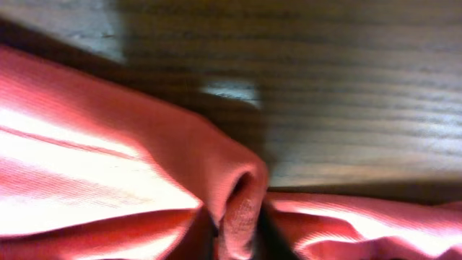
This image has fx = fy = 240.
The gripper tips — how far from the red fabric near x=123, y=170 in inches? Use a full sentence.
The gap from the gripper tips to the red fabric near x=123, y=170 is around 1.8in.
